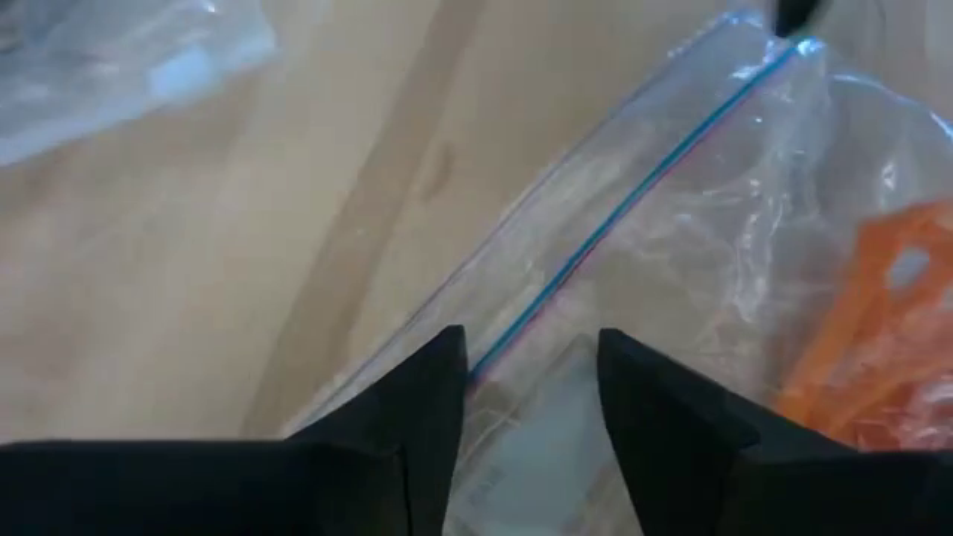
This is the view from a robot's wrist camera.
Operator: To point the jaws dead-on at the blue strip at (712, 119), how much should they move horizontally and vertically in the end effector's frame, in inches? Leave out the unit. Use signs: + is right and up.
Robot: [+2.0, +2.0]
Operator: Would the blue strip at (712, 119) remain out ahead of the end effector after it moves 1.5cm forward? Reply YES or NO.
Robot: YES
